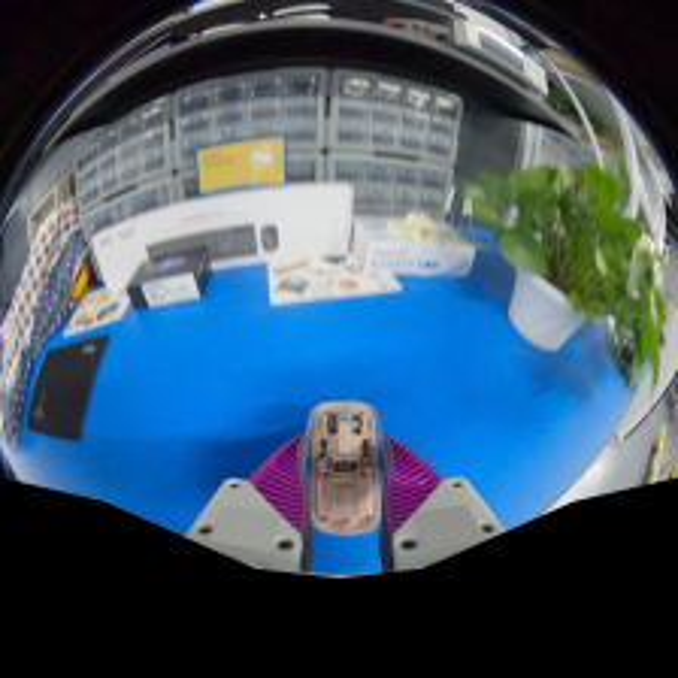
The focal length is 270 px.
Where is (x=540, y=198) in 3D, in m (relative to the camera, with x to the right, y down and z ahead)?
(0.264, -0.184, 0.230)

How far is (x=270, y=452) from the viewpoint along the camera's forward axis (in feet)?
0.732

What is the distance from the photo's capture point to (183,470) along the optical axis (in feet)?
0.649

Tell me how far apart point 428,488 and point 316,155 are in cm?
51.5

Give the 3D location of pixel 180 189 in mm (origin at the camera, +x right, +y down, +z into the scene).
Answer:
(-304, -284, 374)

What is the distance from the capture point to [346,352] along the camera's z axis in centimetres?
32.1

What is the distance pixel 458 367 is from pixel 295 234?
34.7cm

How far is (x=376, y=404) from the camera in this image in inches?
10.58

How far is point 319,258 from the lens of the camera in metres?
0.485

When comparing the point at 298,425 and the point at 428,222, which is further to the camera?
the point at 428,222

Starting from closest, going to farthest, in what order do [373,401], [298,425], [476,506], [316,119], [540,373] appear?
[476,506]
[298,425]
[373,401]
[540,373]
[316,119]

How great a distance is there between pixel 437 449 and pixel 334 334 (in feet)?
0.621

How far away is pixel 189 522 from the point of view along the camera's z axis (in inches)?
6.34

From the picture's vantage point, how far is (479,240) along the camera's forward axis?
0.644 m

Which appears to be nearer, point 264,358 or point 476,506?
point 476,506

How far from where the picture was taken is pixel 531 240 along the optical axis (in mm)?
255

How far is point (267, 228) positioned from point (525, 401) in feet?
1.569

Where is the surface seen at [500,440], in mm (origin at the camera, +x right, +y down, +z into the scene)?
(176, 111, 233)

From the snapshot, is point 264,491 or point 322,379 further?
point 322,379

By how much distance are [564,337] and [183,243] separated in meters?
0.677

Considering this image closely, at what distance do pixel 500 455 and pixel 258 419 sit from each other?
0.842 feet

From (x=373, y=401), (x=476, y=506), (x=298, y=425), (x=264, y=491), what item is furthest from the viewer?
(x=373, y=401)

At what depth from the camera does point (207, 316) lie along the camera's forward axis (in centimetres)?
36.1
